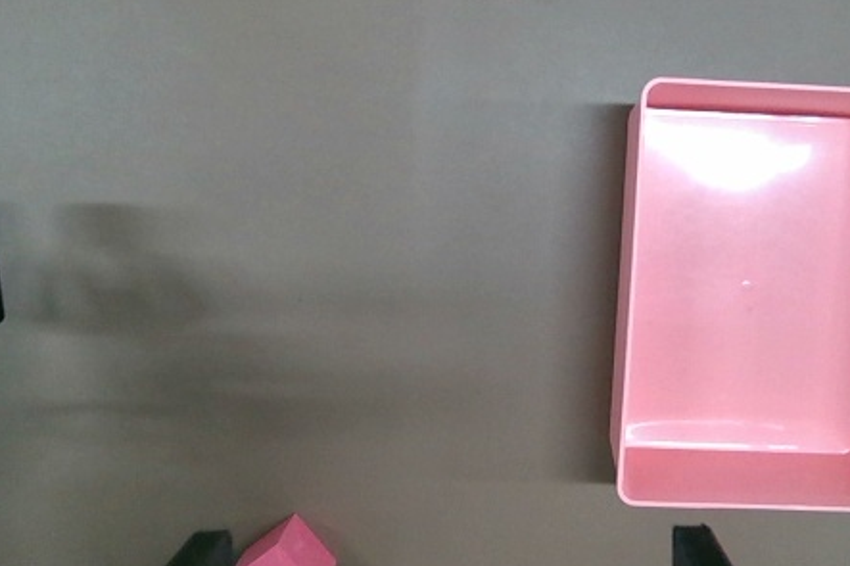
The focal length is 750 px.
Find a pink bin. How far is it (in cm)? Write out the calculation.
Location: (791, 217)
Edge pixels: (777, 507), (801, 87)
Apparent size = √((801 − 777)² + (507 − 87)²) = 421 px
True size ≈ 32.6 cm
Distance from the camera = focal length × true size / apparent size = 750 × 32.6 / 421 = 58.1 cm
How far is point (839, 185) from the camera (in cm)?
63.8
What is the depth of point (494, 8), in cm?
62.1
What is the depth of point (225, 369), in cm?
65.6
